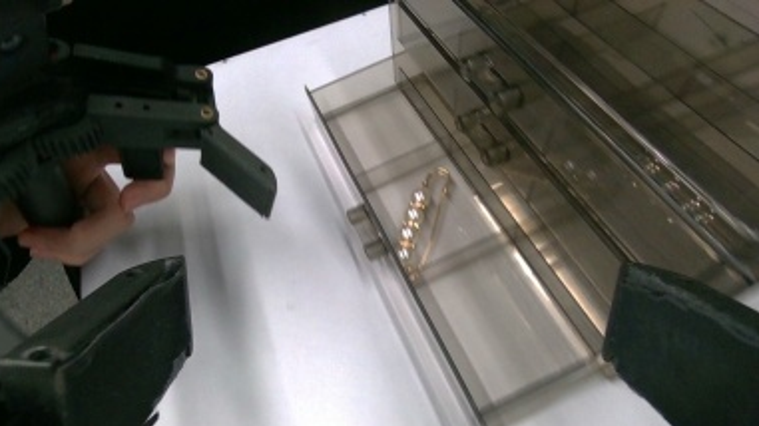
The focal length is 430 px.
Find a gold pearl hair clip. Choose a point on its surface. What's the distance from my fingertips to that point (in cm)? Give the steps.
Where the fingertips would meet: pixel (386, 264), depth ≈ 11.2 cm
Gold pearl hair clip: pixel (425, 206), depth ≈ 26.4 cm
Ahead = object depth − fingertip depth = 26.4 − 11.2 = 15.2 cm
Right of the fingertips ≈ 3.6 cm
Down from the fingertips ≈ -2.6 cm
Straight-line distance = √(ahead² + right² + down²) = √(15.2² + 3.6² + (-2.6)²) = 15.8 cm
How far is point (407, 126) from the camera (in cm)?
29.8
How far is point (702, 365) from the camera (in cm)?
6.8
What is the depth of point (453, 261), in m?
0.24
